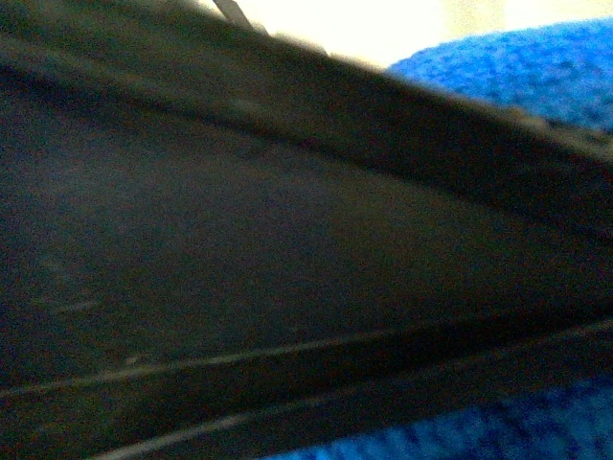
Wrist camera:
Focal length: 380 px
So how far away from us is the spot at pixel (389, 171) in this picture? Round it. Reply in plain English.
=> Looks like 5 cm.
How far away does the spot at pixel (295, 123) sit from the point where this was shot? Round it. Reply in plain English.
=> Approximately 5 cm.
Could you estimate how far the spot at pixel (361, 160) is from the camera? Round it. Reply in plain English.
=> Around 5 cm.
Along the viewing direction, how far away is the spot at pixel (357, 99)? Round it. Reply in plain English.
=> Roughly 5 cm from the viewpoint.
